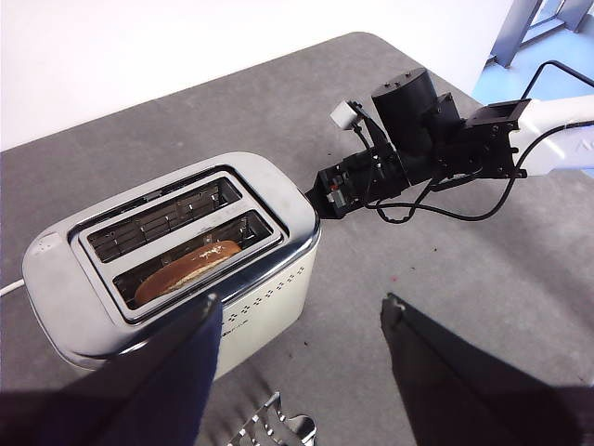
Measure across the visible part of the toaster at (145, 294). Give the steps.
True span ≈ 24.5 cm
Edge pixels: (47, 336), (318, 221)
Span in pixels = sqrt((318 - 47)^2 + (336 - 221)^2) = 294 px
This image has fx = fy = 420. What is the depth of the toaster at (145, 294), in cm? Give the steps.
Depth = focal length * true span / span in pixels = 420 * 24.5 / 294 = 35.0 cm
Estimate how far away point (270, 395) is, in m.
0.482
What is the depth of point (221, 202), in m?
0.452
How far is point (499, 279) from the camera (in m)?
0.613
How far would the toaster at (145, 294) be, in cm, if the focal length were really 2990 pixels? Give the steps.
Depth = focal length * true span / span in pixels = 2990 * 24.5 / 294 = 249.2 cm
